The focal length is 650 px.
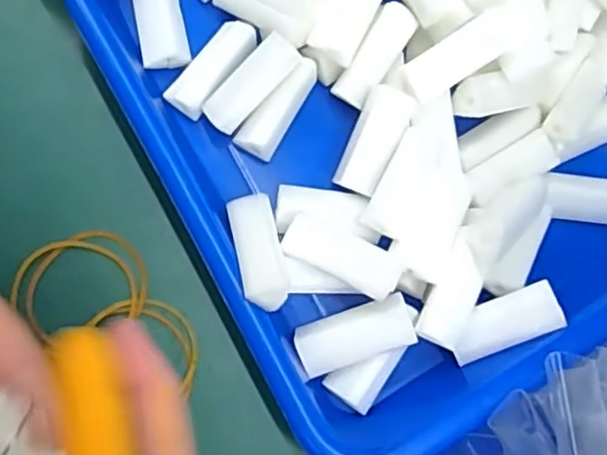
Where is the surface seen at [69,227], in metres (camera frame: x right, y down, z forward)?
(-0.098, 0.000, 0.268)

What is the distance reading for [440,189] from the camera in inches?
10.43

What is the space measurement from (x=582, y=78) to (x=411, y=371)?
153 mm

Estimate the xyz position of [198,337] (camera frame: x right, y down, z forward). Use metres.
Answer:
(-0.043, 0.044, 0.266)

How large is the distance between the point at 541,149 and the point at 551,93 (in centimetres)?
2.8

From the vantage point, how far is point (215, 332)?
269 mm

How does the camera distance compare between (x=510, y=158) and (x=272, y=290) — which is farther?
(x=510, y=158)

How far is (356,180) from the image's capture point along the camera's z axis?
27.2cm

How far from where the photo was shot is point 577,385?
0.268 meters

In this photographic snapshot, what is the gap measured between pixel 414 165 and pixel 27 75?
17.2cm

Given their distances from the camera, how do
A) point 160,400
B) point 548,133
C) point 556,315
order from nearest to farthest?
point 160,400 → point 556,315 → point 548,133

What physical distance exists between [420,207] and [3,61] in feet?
0.628

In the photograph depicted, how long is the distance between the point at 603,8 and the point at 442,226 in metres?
0.140

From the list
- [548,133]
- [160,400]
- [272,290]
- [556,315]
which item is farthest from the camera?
[548,133]

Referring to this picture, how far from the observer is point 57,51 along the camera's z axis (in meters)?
0.280

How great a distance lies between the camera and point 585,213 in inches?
11.80

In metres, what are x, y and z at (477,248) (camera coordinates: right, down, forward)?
(0.065, 0.008, 0.250)

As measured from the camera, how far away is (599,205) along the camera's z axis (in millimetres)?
297

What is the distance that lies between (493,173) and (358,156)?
5.8 centimetres

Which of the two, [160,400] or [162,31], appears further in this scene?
[162,31]

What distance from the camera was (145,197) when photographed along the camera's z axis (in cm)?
27.4

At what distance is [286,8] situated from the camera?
268 millimetres

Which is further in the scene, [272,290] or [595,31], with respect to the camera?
[595,31]
